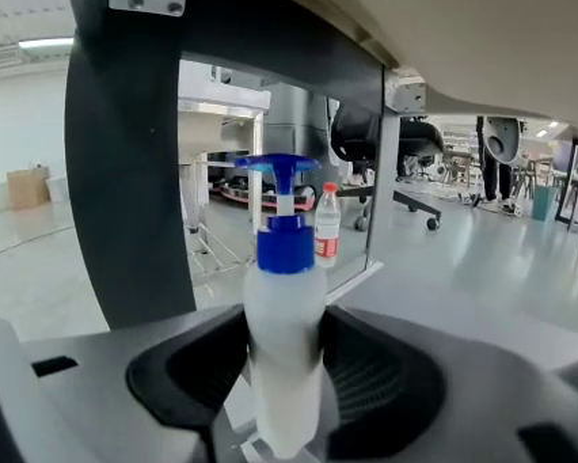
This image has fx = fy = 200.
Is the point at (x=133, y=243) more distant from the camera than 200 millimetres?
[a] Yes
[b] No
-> b
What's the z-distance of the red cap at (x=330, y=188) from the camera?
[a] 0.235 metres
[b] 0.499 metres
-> b
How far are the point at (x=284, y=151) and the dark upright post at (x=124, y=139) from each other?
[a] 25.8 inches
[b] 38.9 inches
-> b
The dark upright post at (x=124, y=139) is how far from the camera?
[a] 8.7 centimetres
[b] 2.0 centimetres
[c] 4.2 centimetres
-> a
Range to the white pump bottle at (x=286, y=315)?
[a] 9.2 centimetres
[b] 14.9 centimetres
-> a
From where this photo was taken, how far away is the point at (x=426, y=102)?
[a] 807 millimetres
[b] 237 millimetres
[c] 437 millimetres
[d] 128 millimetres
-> b
